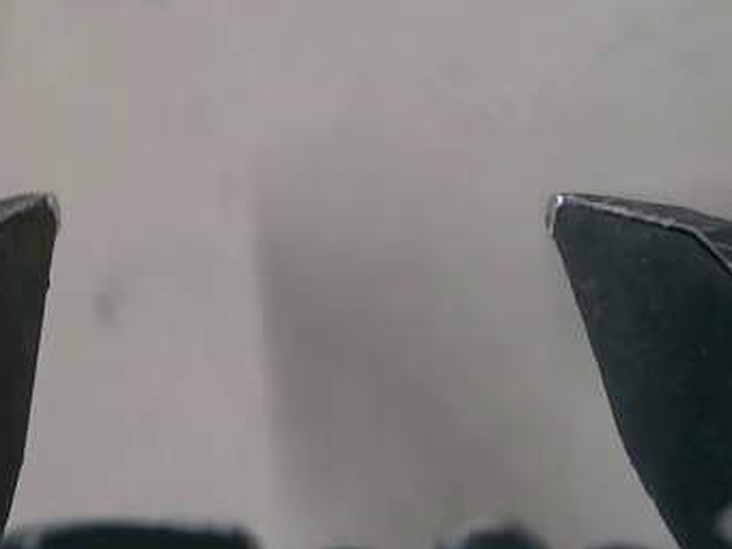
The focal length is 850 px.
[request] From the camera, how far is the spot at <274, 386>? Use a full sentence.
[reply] From where the picture was taken, the spot at <274, 386> is about 5.1 inches away.
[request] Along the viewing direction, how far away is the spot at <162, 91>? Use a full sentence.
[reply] The spot at <162, 91> sits 5.5 inches from the camera.
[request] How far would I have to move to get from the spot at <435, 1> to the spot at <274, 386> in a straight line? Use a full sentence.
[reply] The estimated distance from the spot at <274, 386> to the spot at <435, 1> is 2.4 inches.
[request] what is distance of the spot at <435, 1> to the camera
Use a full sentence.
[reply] From where the picture was taken, the spot at <435, 1> is about 4.6 inches away.
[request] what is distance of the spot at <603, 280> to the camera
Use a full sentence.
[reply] From where the picture was taken, the spot at <603, 280> is about 3.8 inches away.
